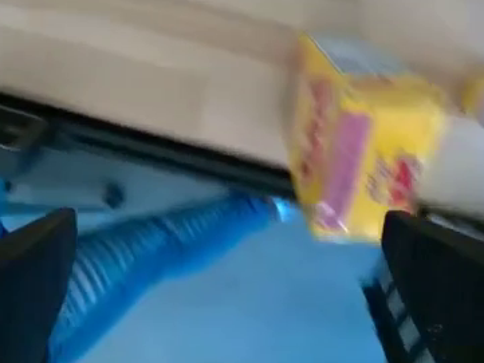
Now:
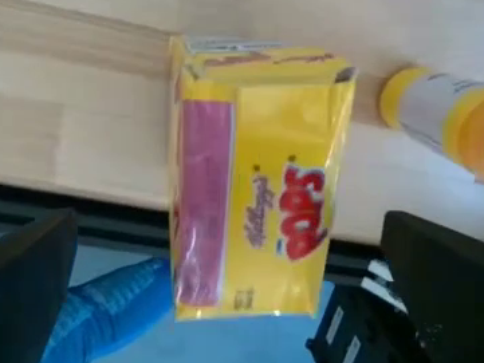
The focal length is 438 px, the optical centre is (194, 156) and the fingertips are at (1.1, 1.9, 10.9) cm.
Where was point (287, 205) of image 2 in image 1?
[394, 176]
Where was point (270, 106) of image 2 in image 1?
[393, 121]
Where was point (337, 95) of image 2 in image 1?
[433, 118]
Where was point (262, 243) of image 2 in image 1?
[375, 196]
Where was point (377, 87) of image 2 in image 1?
[460, 84]
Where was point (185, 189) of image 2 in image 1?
[329, 162]
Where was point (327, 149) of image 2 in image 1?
[423, 147]
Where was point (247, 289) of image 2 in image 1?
[360, 223]
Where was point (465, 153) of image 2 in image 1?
out of view
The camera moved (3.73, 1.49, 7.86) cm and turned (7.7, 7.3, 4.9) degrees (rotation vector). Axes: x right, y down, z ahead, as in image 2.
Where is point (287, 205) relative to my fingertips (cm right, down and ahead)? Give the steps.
Same point in image 1: (394, 176)
Lens distortion: small
With the camera's turn undone = (394, 176) rotated by (-7.7, -7.3, -4.9) degrees = (335, 219)
Shift in x = 335 − 287 = 48 px
Pixels from centre = 335 − 194 = 141 px
Depth = (focal length × move right − pixels from centre × move ahead) / shift = (438 × 3.73 − 141 × 7.86) / 48 = (1633.74 − 1108.26) / 48 = 525.48 / 48 = 10.9 cm
Right of the camera = (x − centre x) × depth / focal length = (287 − 194) × 10.9 / 438 = 2.3 cm
Down from the camera = (y − centre y) × depth / focal length = (205 − 156) × 10.9 / 438 = 1.2 cm
From the fingertips = (right, down, depth) − fingertips = (2.3, 1.2, 10.9) − (1.1, 1.9, 10.9) = (1.2, -0.7, 0.0) cm
Would the fingertips close on that exact spot? yes
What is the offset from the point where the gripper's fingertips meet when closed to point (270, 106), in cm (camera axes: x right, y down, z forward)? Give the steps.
Same point in image 1: (393, 121)
Lens distortion: small
With the camera's turn undone = (393, 121) rotated by (-7.7, -7.3, -4.9) degrees = (327, 167)
Shift in y = 167 − 106 = 61 px
Pixels from centre = 167 − 156 = 11 px
Depth = (focal length × move down − pixels from centre × move ahead) / shift = (438 × 1.49 − 11 × 7.86) / 61 = (652.62 − 86.46) / 61 = 566.16 / 61 = 9.3 cm
Right of the camera = (x − centre x) × depth / focal length = (270 − 194) × 9.3 / 438 = 1.6 cm
Down from the camera = (y − centre y) × depth / focal length = (106 − 156) × 9.3 / 438 = -1.1 cm
From the fingertips = (right, down, depth) − fingertips = (1.6, -1.1, 9.3) − (1.1, 1.9, 10.9) = (0.5, -3.0, -1.6) cm
Would the fingertips close on that exact spot? no
